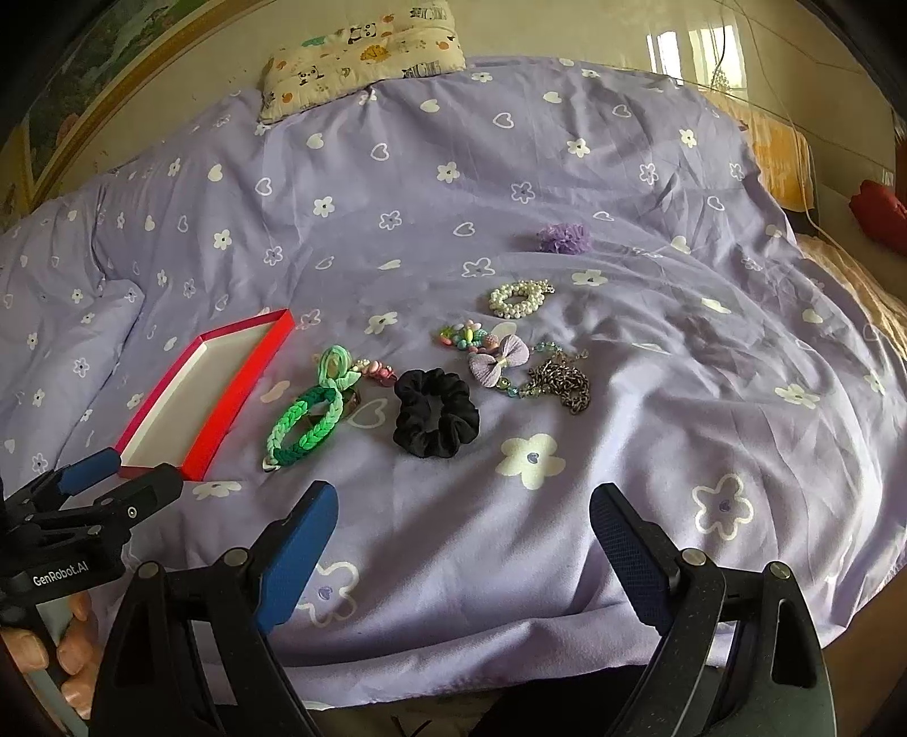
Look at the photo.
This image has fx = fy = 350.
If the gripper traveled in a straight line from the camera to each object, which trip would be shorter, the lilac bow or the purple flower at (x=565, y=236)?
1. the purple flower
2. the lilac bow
2. the lilac bow
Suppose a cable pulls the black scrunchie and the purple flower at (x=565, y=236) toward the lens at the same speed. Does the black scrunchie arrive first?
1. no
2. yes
2. yes
